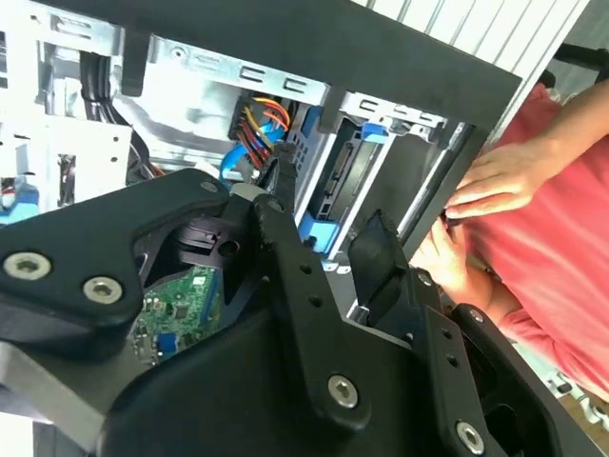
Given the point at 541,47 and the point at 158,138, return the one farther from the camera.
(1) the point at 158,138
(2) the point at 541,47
2
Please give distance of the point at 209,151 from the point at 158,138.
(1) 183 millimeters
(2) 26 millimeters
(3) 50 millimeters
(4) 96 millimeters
3
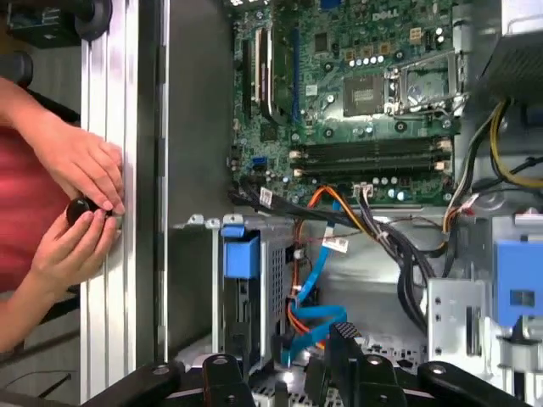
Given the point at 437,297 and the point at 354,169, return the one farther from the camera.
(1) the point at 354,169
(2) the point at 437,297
1
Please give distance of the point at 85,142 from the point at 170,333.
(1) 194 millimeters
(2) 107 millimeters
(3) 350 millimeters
3
